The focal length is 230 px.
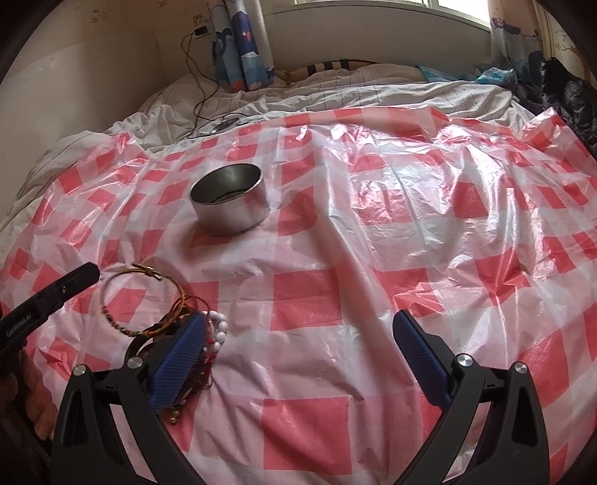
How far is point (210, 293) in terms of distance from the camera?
0.209m

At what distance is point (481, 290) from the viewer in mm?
156

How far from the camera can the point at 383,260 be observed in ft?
0.656

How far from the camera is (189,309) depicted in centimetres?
18.6

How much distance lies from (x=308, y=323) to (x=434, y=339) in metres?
0.106

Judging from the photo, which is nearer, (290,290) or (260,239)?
(290,290)

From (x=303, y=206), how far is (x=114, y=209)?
403mm

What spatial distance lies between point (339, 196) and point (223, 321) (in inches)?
6.77

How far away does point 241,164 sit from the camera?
0.981ft

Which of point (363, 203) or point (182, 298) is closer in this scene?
point (182, 298)

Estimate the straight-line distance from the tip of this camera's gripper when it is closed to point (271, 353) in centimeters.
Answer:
5.3

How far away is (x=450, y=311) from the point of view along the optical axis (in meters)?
0.149

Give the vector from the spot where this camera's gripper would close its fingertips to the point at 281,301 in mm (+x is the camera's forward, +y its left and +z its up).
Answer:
(61, 16, -6)

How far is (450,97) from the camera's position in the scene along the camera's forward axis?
0.476 m

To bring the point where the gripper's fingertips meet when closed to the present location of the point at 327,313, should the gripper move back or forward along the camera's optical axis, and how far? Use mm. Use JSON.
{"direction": "forward", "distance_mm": 43}

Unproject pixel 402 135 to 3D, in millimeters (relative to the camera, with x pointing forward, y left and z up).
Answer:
(378, -202, 226)

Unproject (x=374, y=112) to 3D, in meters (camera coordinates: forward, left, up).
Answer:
(0.395, -0.154, 0.286)

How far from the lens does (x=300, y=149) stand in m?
0.375

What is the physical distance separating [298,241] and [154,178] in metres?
0.406

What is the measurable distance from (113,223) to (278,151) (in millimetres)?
354

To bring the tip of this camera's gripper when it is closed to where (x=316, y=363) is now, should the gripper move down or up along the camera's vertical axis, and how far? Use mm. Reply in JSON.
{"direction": "down", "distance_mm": 41}

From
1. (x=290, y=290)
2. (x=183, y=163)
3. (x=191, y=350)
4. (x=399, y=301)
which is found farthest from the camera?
(x=183, y=163)

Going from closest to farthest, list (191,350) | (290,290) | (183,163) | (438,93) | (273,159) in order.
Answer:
(191,350) < (290,290) < (273,159) < (183,163) < (438,93)

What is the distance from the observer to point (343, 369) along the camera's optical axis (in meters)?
0.135

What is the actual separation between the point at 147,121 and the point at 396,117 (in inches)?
29.00

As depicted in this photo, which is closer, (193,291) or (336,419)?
(336,419)

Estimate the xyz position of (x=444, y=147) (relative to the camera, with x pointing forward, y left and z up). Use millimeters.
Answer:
(316, -257, 182)
